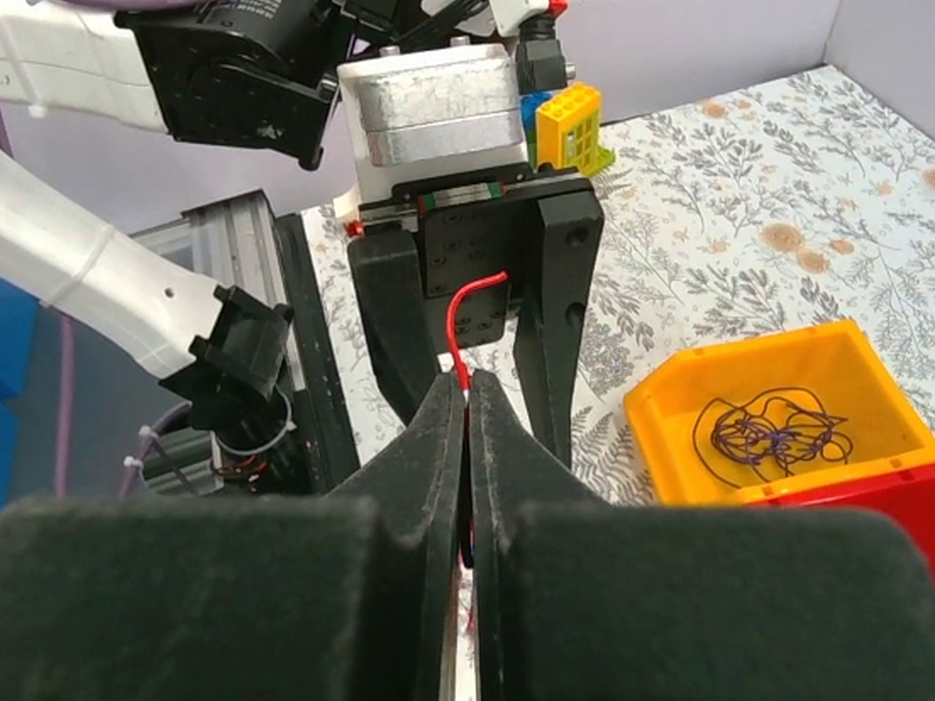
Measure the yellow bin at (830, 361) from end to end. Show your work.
Real size ≈ 18.2 cm
Opposite edges: (641, 443), (897, 387)
Size in the image = √((897 - 641)² + (443 - 387)²) = 262 px
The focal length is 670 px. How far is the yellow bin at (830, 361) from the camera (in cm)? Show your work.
Distance = focal length · real size / size in the image = 670 · 18.2 / 262 = 46.5 cm
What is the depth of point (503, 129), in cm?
18.0
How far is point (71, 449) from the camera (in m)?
0.577
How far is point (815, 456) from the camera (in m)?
0.509
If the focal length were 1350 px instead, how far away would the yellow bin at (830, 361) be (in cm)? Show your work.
Distance = focal length · real size / size in the image = 1350 · 18.2 / 262 = 93.8 cm
